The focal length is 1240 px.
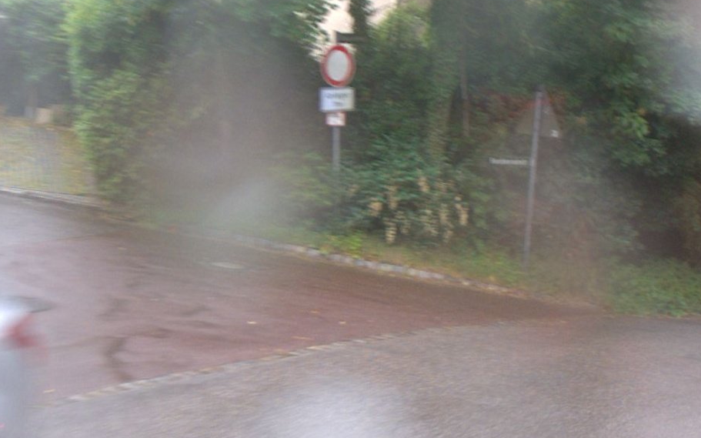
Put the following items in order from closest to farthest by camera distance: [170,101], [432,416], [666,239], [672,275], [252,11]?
1. [432,416]
2. [252,11]
3. [170,101]
4. [672,275]
5. [666,239]

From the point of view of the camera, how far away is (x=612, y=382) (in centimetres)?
1139

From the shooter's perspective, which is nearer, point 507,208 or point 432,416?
point 432,416

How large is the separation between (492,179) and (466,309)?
3661 mm

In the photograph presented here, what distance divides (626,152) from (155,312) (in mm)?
9597

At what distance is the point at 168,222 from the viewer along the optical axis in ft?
59.6

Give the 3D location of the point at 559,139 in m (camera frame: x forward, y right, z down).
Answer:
(19.41, 3.26, -1.17)

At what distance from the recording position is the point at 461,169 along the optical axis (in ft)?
60.5

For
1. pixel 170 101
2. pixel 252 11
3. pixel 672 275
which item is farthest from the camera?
pixel 672 275

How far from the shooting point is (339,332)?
41.2ft

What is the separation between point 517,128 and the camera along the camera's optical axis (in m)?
19.6

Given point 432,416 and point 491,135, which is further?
point 491,135

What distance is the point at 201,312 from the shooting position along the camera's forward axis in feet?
41.4

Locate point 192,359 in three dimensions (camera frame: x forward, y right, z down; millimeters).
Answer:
(10341, -1315, 1117)

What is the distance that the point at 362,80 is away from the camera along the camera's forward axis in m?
18.7

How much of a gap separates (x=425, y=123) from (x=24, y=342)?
15056 mm

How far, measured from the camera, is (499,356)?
12.3 metres

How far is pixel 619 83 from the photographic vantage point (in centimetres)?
1887

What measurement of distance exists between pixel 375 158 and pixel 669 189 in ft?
18.1

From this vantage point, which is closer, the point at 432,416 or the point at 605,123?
the point at 432,416

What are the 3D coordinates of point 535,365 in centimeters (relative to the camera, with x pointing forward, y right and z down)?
(1185, 177, 133)

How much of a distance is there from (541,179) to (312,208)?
12.6 ft

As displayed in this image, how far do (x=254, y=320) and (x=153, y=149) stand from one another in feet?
23.3
